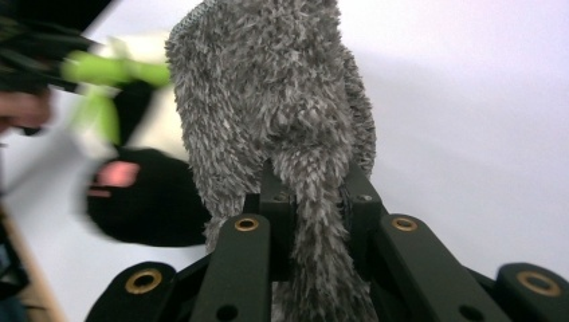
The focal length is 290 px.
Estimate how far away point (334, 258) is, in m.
0.076
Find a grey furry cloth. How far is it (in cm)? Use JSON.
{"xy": [273, 103], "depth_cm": 9.5}
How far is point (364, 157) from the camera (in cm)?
11.7
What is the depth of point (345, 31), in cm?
28.6
